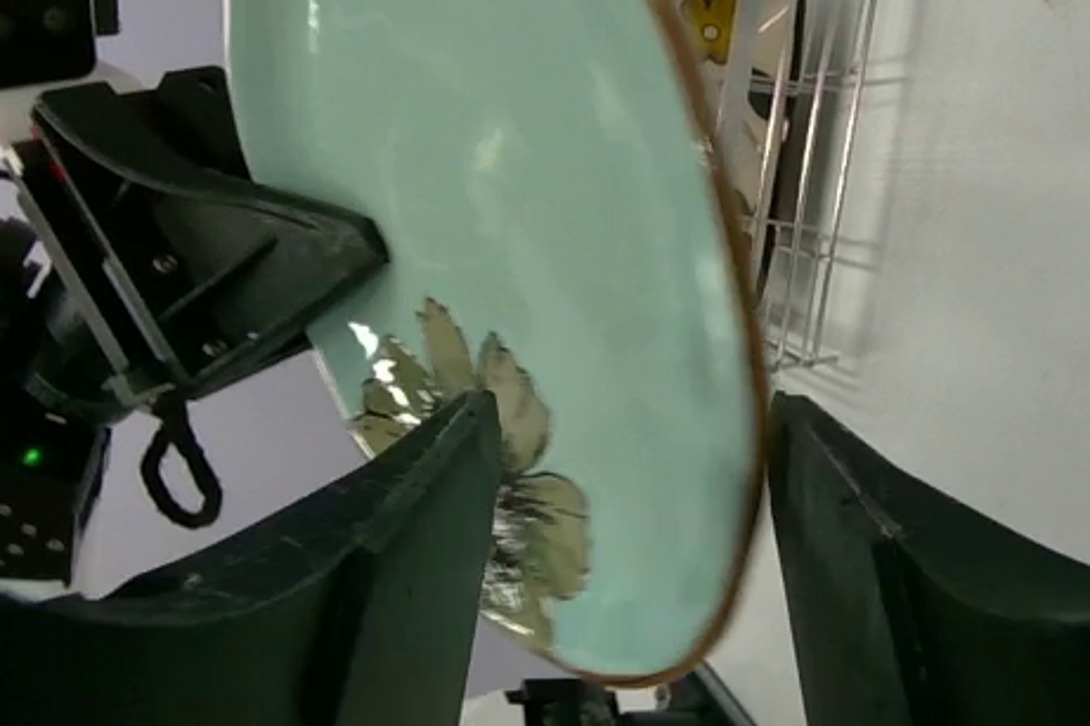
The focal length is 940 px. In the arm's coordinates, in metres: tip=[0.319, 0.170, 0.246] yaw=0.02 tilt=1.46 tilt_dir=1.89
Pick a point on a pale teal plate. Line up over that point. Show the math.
Pale teal plate: at (462, 65)
Going straight down, the gripper lands at: (651, 408)
Error right in the image ~ -0.016 m
Error up in the image ~ 0.069 m
Image right, in the arm's axes = (cos(yaw), sin(yaw)) = (cos(0.02), sin(0.02)) = (1.000, 0.020)
Image up, in the arm's axes = (-sin(yaw), cos(yaw)) = (-0.020, 1.000)
Move = error right * image right + error up * image up = -0.016 * (1.000, 0.020) + 0.069 * (-0.020, 1.000) = (-0.017, 0.069) m
Target = tip + move = (0.319, 0.170) + (-0.017, 0.069) = (0.302, 0.239) m
Distance to move = sqrt((-0.017)**2 + 0.069**2) = 0.071 m
Lined up before the move (within 0.02 m)? 0.071 >= 0.02, so no
